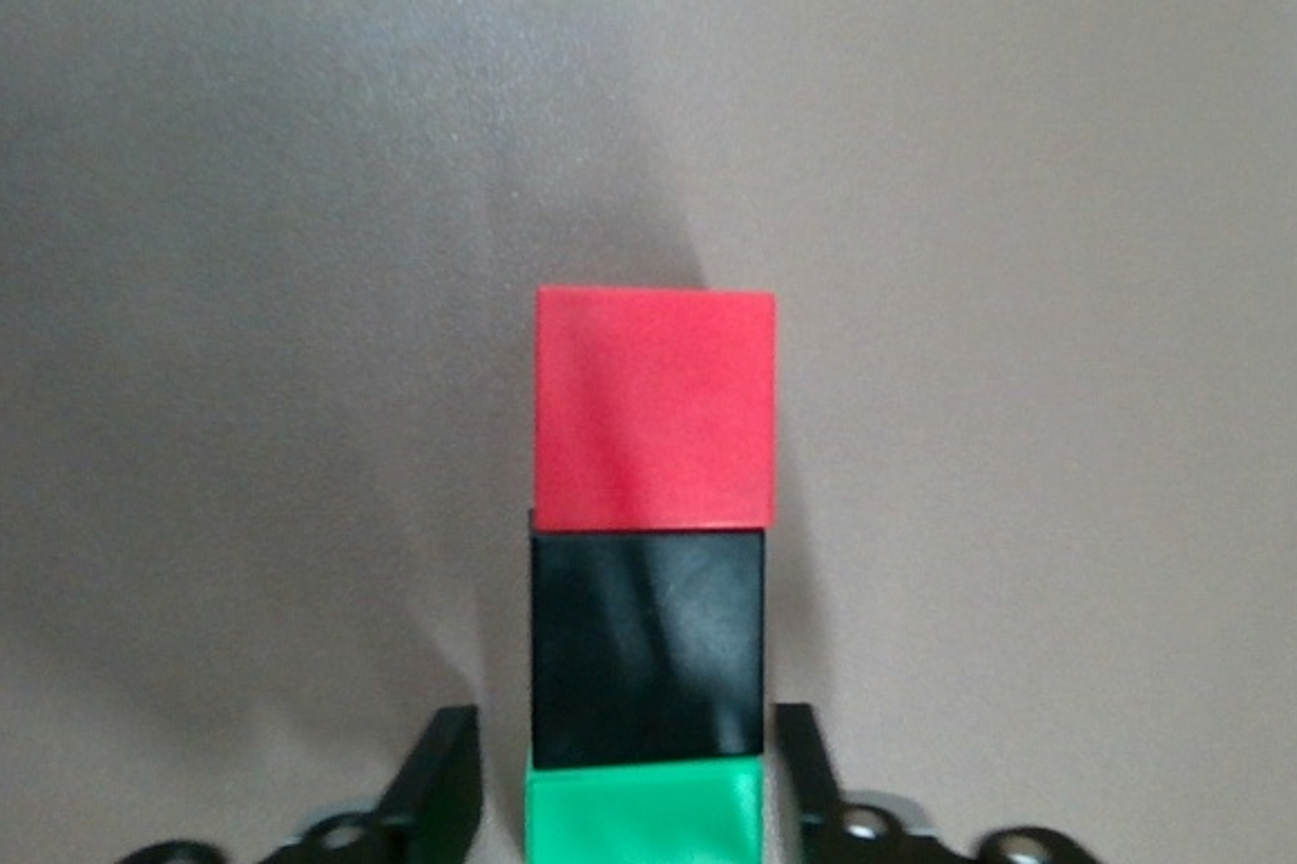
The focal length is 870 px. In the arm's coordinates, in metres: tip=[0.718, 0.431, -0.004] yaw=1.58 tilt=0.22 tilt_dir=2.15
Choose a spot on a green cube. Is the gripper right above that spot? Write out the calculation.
Green cube: pixel (644, 851)
Where the gripper would land: (625, 744)
Gap right in the picture ≈ -0.003 m
Gap up in the picture ≈ 0.000 m
Picture right, in the arm's axes = (cos(yaw), sin(yaw)) = (cos(1.58), sin(1.58)) = (-0.009, 1.000)
Picture up, in the arm's axes = (-sin(yaw), cos(yaw)) = (-1.000, -0.009)
Move = gap right × picture right + gap up × picture up = -0.003 × (-0.009, 1.000) + 0.000 × (-1.000, -0.009) = (0.000, -0.003) m
Target = tip + move = (0.718, 0.431) + (0.000, -0.003) = (0.718, 0.428) m
Length of the move = √(0.000² + (-0.003)²) = 0.003 m
Lined up (within 0.02 m)? 0.003 < 0.02, so yes
